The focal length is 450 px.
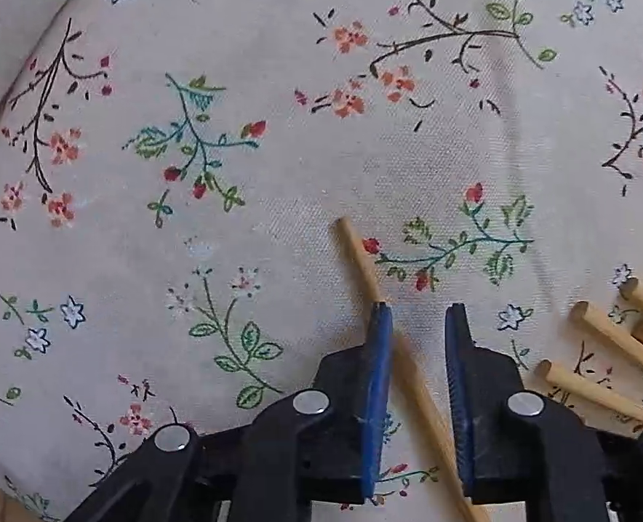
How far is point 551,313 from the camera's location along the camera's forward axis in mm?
135

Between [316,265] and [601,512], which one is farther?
[316,265]

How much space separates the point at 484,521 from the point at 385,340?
10.4cm

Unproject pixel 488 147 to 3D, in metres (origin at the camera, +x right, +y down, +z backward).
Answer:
(0.050, -0.034, -0.126)

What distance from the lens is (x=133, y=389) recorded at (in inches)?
5.17

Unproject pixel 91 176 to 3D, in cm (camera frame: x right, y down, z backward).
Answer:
(-7.1, -2.3, -12.1)

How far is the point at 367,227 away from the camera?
5.03 inches

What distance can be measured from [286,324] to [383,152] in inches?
2.26

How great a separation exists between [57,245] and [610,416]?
207 millimetres

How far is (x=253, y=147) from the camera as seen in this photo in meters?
0.123

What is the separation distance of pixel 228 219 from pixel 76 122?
0.058 meters

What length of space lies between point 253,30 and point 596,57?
11.6cm

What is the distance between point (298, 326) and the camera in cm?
13.1

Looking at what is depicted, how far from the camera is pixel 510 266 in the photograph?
0.432ft

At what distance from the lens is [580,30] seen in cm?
12.0

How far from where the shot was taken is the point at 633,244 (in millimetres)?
133

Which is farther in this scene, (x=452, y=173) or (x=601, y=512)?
(x=452, y=173)

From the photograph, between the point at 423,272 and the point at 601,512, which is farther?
the point at 423,272

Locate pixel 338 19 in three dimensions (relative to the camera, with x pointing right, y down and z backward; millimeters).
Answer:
(2, -70, -118)

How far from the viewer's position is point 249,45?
0.387ft

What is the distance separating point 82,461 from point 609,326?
0.195m
